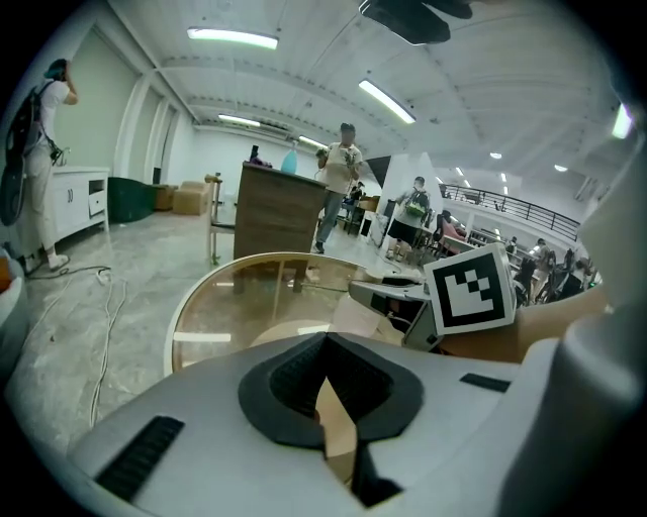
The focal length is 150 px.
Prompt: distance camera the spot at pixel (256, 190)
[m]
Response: 0.677

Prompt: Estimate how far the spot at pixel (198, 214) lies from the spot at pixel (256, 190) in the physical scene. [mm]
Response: 2792

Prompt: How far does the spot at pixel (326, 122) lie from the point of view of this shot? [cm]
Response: 324.4

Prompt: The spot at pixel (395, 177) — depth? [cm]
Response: 368.8

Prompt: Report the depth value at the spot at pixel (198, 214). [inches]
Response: 95.8

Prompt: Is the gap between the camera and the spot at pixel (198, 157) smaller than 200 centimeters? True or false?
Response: False.

